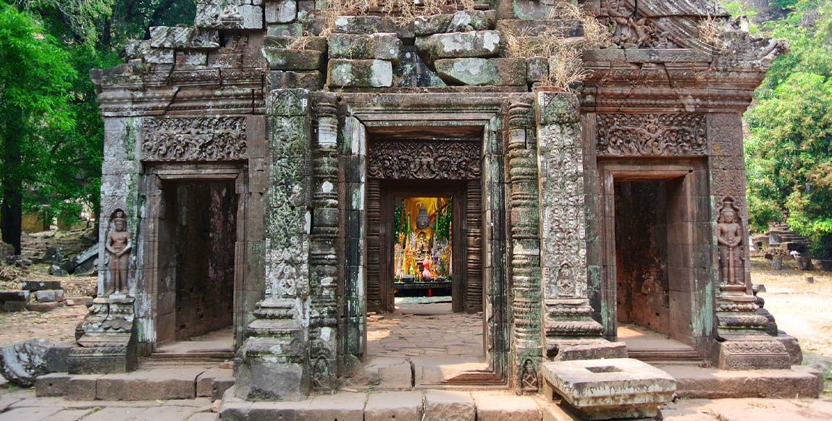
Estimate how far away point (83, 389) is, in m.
5.81
